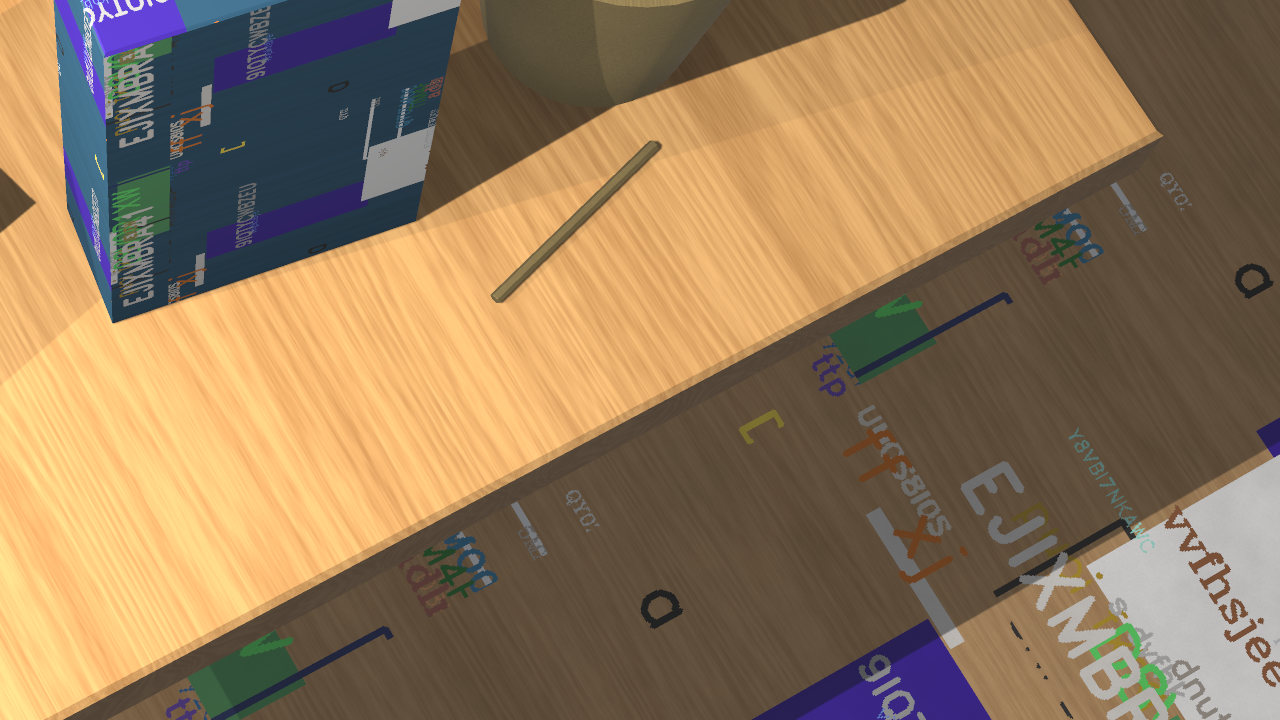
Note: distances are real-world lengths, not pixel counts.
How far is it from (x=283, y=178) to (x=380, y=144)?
0.090ft

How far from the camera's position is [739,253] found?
0.901 metres

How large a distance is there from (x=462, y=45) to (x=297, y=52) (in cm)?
16.7

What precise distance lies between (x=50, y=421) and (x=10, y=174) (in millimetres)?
75

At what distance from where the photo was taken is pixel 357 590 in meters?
1.486

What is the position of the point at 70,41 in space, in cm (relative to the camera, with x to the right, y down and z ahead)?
(-13.7, -7.7, 75.0)

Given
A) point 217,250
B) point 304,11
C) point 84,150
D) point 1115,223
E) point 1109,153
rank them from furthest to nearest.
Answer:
1. point 1115,223
2. point 1109,153
3. point 217,250
4. point 84,150
5. point 304,11

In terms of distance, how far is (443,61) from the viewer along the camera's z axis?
2.590ft

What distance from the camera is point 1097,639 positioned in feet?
5.026

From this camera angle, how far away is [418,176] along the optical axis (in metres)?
0.857

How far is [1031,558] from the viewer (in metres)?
1.541

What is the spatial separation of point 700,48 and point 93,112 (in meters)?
0.228

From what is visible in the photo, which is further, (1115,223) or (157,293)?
(1115,223)

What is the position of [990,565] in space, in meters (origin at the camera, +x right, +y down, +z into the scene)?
(0.173, 0.102, 1.537)

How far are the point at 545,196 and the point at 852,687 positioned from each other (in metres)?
0.654

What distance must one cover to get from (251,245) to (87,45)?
13.8cm

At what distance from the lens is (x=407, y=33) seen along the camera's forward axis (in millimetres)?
764

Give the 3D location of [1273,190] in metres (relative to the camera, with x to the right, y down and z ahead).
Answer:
(0.332, -0.089, 1.632)

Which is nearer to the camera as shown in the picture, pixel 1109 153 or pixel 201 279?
pixel 201 279

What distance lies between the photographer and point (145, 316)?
86.8 cm

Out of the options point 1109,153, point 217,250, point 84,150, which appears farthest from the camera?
point 1109,153

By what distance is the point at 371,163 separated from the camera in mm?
834
